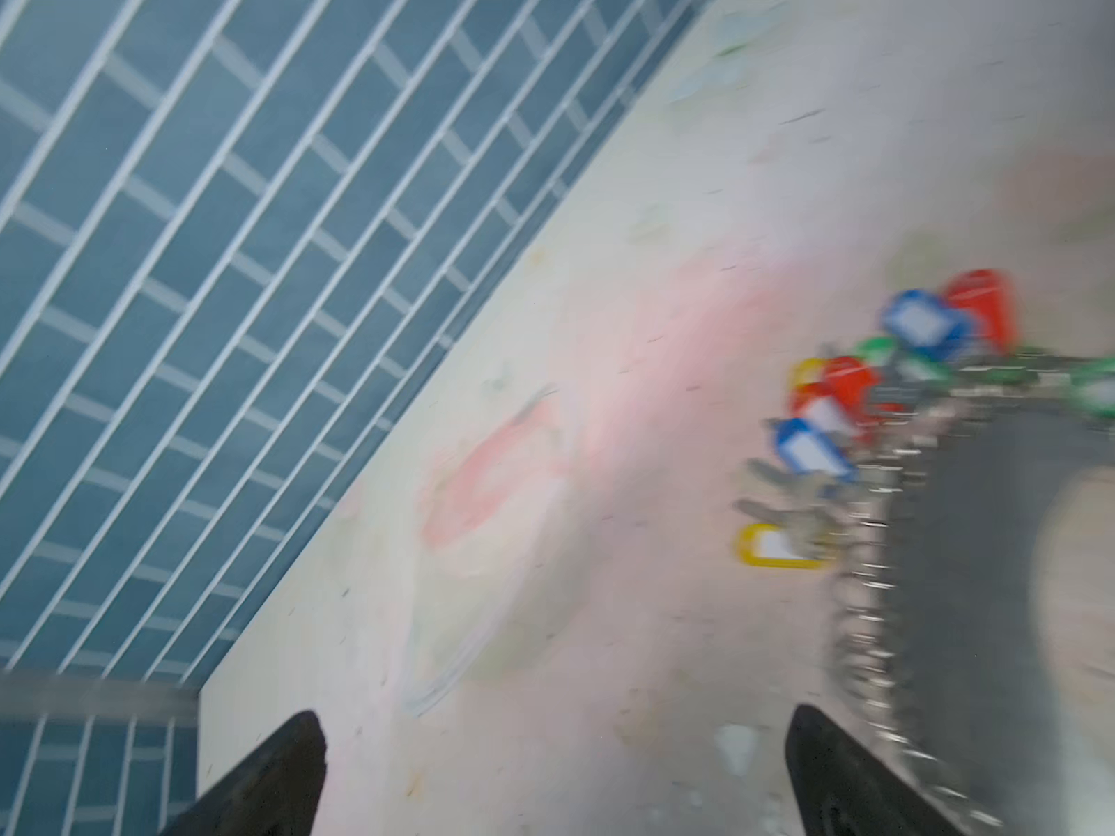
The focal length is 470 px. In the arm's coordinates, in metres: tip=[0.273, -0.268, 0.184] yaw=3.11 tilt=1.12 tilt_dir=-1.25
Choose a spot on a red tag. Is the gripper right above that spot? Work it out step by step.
Red tag: pixel (975, 291)
Going straight down, the gripper lands at: (760, 744)
Gap right in the image ≈ 0.142 m
Gap up in the image ≈ 0.172 m
Image right, in the arm's axes = (cos(yaw), sin(yaw)) = (cos(3.11), sin(3.11)) = (-1.000, 0.032)
Image up, in the arm's axes = (-sin(yaw), cos(yaw)) = (-0.032, -1.000)
Move = gap right × image right + gap up × image up = 0.142 × (-1.000, 0.032) + 0.172 × (-0.032, -1.000) = (-0.148, -0.167) m
Goal = tip + move = (0.273, -0.268) + (-0.148, -0.167) = (0.125, -0.435) m
Distance to move = √((-0.148)² + (-0.167)²) = 0.223 m
Lined up (within 0.02 m)? 0.223 ≥ 0.02, so no
